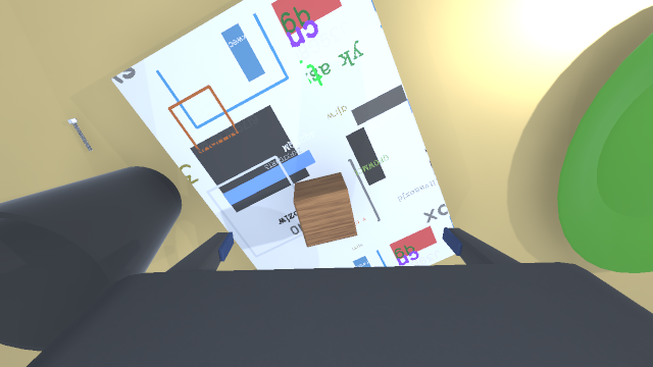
| shift to point the gripper at the book (cm) | left: 2.6, up: 4.1 |
| wrist cam up-down from the tool axis to the bolt (cm) | up: 3.4 |
| the book along-axis offset from fingertips (cm) | 8.1 |
| TCP lateral offset to the cup (cm) | left: 18.2 |
| the bolt depth (from camera) (cm) | 20.0 |
| the cup vertical offset from gripper line, tool frame (cm) | down: 4.9 |
| claw alignment to the surface at (111, 263) (cm) | left: 11.3, down: 1.7 |
